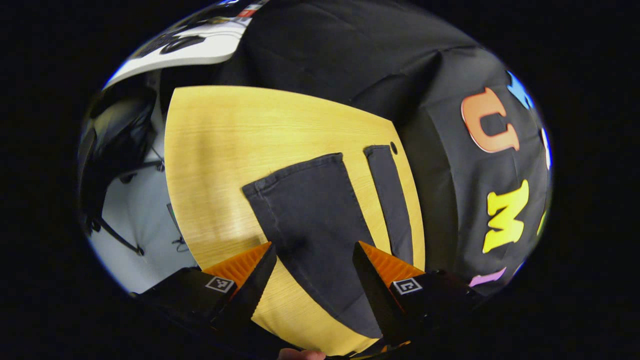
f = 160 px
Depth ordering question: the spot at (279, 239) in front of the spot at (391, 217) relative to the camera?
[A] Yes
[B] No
[A] Yes
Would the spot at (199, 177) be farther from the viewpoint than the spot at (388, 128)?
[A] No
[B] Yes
[A] No
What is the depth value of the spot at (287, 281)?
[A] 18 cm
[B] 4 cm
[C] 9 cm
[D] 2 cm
[A] 18 cm
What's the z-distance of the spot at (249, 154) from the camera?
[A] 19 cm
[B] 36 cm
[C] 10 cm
[A] 19 cm
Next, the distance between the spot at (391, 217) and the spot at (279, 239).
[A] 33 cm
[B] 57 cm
[A] 33 cm
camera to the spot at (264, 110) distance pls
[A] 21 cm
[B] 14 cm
[A] 21 cm
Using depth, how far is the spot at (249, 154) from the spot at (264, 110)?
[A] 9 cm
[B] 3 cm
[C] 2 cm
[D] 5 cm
[A] 9 cm
